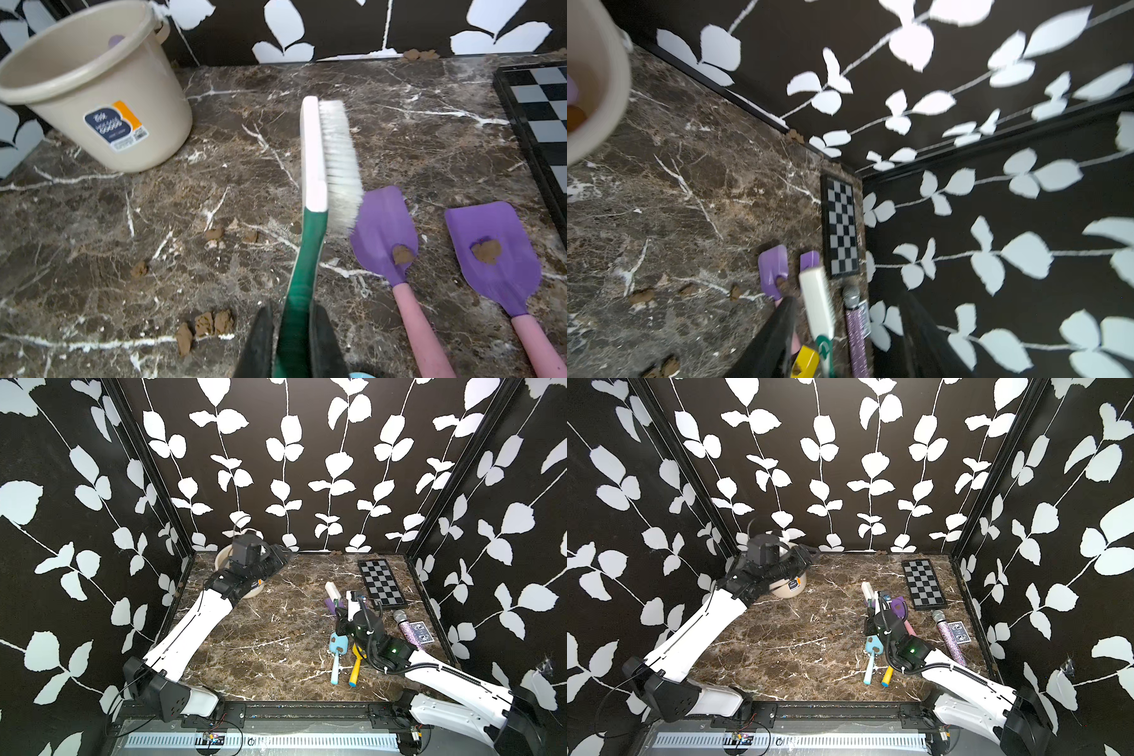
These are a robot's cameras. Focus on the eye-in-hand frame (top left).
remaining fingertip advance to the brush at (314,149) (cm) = 6.5
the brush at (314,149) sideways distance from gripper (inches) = 0.5 to the right
